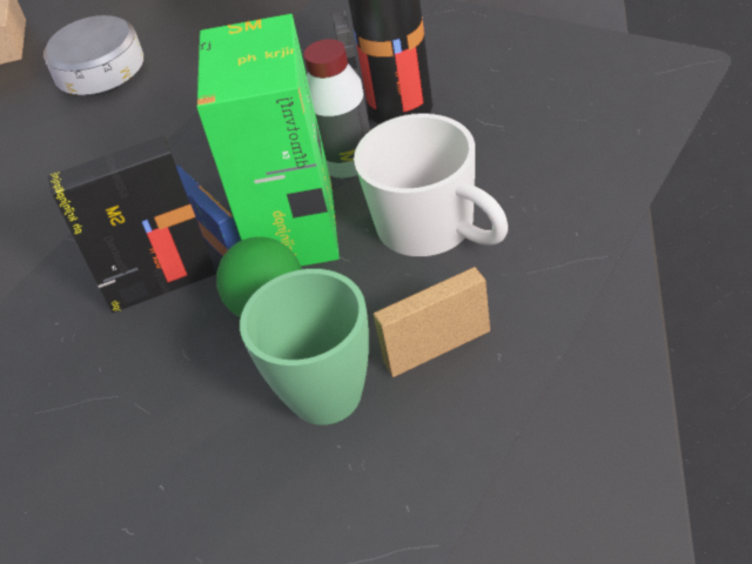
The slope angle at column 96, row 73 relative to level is 89 deg.
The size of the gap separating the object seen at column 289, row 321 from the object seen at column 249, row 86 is 8.2 centimetres.
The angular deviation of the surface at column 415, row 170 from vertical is 6 deg.
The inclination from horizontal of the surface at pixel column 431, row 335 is 90 deg.
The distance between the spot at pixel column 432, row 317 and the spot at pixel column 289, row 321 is 8.9 centimetres.
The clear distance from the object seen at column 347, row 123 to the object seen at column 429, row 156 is 3.7 centimetres.
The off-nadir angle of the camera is 44 deg.
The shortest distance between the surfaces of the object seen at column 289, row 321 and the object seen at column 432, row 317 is 0.8 centimetres.
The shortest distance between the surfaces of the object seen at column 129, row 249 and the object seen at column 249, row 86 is 2.7 centimetres.
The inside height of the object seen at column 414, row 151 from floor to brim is 6.2 centimetres.
